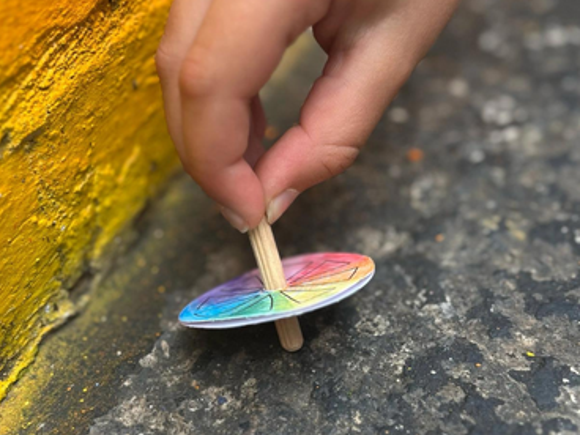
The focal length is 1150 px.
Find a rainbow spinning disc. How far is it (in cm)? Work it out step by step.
Position in the image: (284, 301)
Edges: (180, 319), (374, 265)
Span in the image = √((374 - 180)² + (319 - 265)²) = 201 px
True span ≈ 5.9 cm
Depth = focal length × true span / span in the image = 1150 × 5.9 / 201 = 33.8 cm
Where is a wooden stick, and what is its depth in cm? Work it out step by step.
Position in the image: (275, 281)
Edges: (259, 226), (295, 350)
Span in the image = √((295 - 259)² + (350 - 226)²) = 129 px
True span ≈ 3.9 cm
Depth = focal length × true span / span in the image = 1150 × 3.9 / 129 = 34.8 cm
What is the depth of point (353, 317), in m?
0.364
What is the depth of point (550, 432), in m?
0.323
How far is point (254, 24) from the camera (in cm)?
31.1
